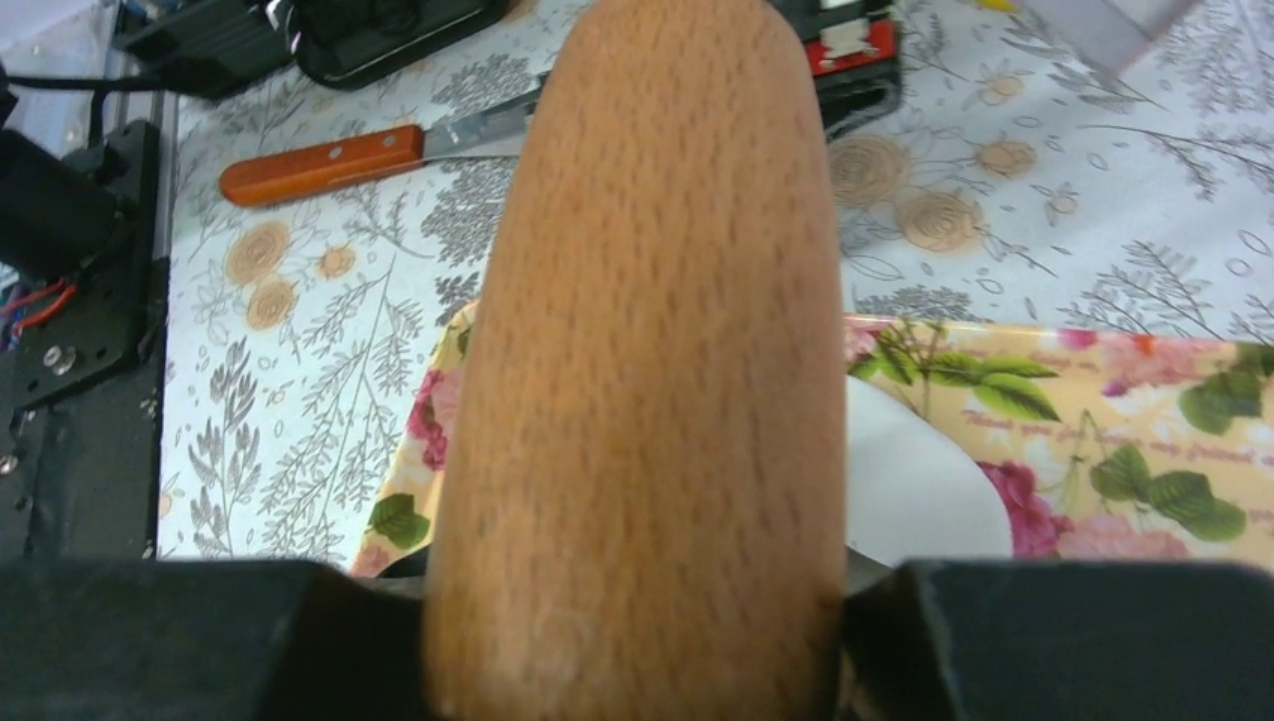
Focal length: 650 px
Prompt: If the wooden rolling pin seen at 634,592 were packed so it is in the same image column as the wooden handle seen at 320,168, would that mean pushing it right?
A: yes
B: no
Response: B

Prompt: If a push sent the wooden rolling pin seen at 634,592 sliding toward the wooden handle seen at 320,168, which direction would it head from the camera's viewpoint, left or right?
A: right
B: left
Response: B

